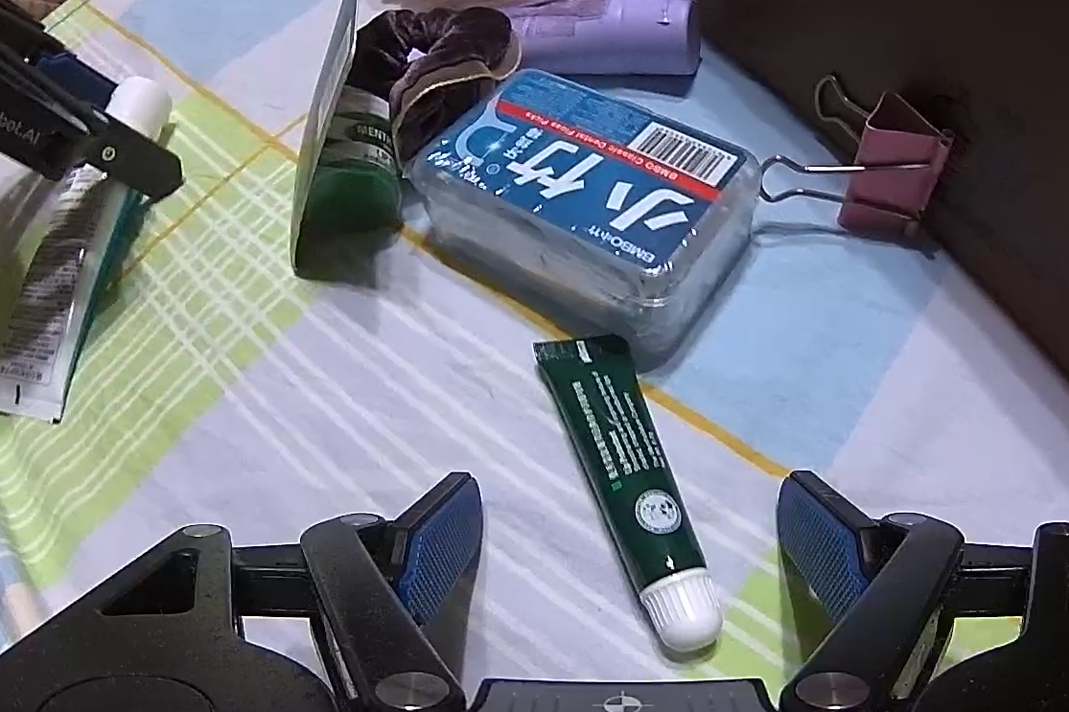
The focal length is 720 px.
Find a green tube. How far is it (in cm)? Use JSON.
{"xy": [629, 474], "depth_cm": 15.7}
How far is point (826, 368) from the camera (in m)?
0.18
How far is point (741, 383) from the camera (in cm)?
18.1
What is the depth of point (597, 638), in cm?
14.7
